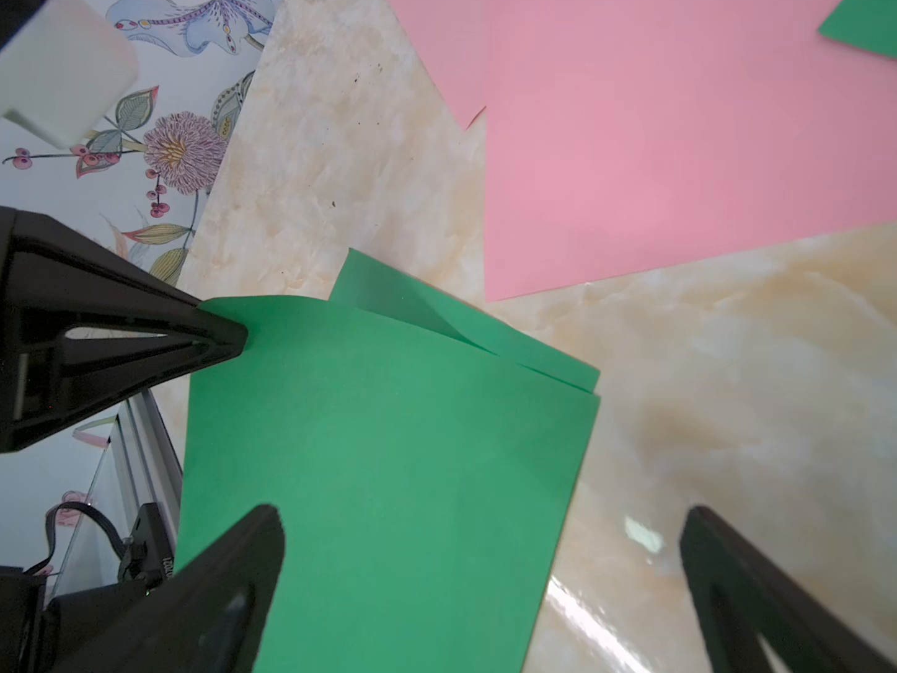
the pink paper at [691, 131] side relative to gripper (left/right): Right.
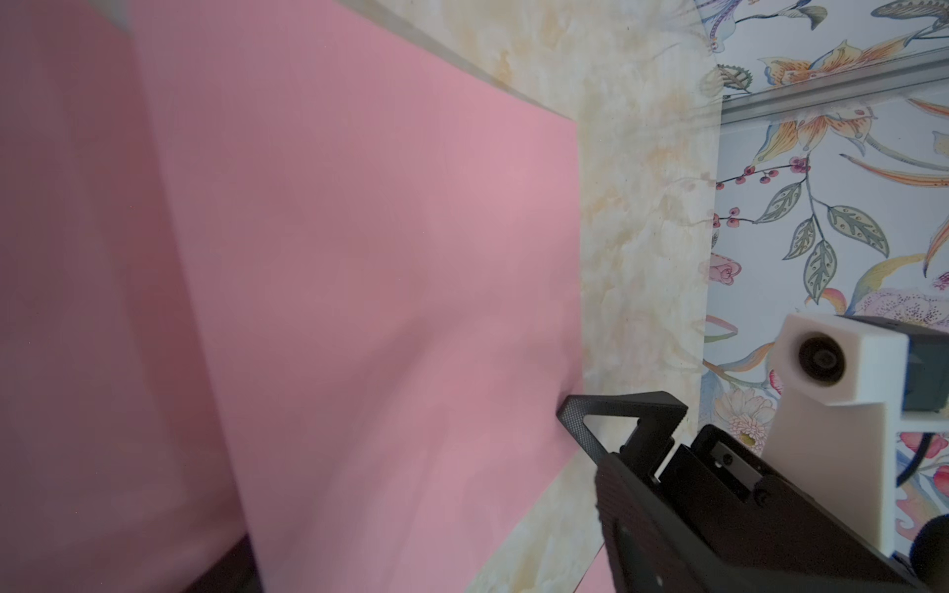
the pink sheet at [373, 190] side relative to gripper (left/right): Left.
